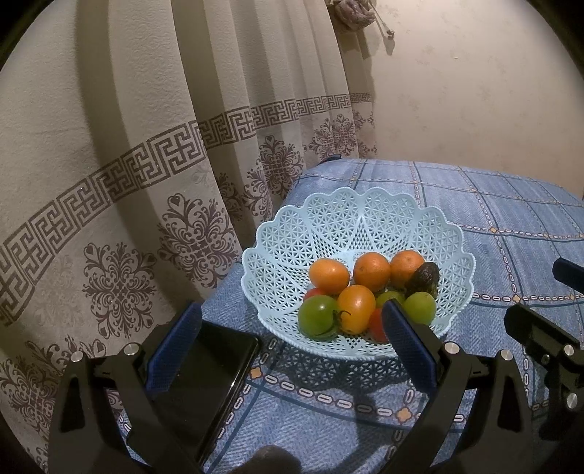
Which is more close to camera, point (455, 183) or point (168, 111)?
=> point (168, 111)
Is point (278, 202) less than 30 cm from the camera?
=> no
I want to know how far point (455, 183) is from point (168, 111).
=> around 49.6 cm
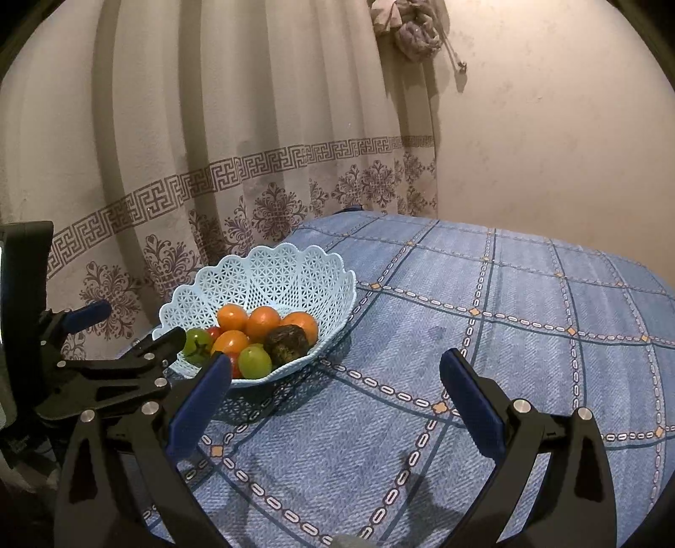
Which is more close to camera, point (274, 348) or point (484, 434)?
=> point (484, 434)
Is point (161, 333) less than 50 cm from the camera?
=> yes
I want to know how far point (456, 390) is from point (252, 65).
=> around 59.2 cm
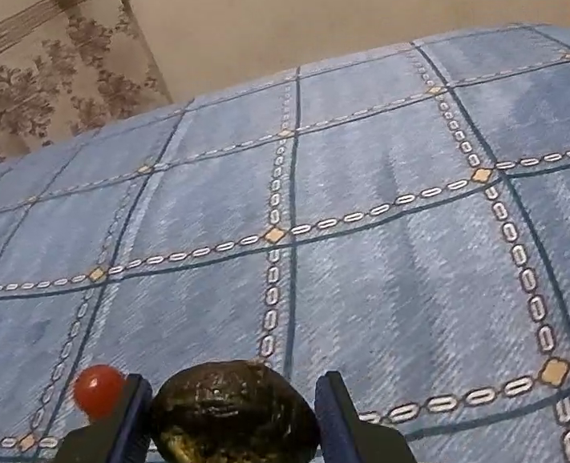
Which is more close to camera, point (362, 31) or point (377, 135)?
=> point (377, 135)
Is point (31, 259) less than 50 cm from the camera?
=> yes
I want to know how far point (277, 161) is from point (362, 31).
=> around 83.6 cm
